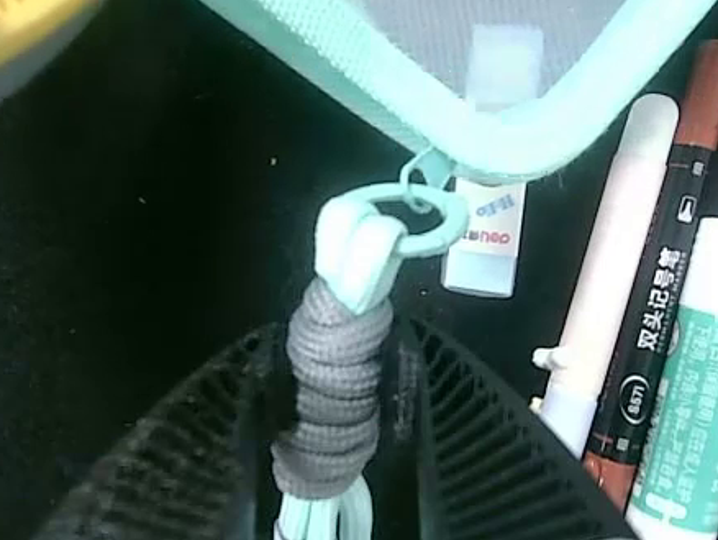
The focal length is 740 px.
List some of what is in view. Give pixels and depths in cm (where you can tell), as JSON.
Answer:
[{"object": "pen", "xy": [605, 258], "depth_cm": 17.0}, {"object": "cord", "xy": [335, 406]}]

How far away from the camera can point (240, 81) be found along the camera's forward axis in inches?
7.32

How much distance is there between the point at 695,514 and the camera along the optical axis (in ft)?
0.53

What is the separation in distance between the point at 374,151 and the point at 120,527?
0.12 metres

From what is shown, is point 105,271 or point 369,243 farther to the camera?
point 105,271

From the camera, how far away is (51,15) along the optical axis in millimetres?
130

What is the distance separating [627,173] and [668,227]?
0.01 metres

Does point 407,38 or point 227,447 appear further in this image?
point 407,38

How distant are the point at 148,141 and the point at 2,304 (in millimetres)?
56

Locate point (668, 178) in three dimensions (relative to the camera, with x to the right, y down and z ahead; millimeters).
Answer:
(71, -21, 169)

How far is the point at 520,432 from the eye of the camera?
103 millimetres

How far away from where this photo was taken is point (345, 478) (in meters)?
0.13

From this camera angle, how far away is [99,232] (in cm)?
19.1

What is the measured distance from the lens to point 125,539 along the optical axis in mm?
87

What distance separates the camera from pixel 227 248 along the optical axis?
0.617 ft

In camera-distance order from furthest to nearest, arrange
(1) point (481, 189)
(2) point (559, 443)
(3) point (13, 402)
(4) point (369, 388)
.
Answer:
1. (3) point (13, 402)
2. (1) point (481, 189)
3. (4) point (369, 388)
4. (2) point (559, 443)

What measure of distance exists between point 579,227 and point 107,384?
0.12 m

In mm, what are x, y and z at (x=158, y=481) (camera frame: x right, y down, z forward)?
(-25, 26, 95)
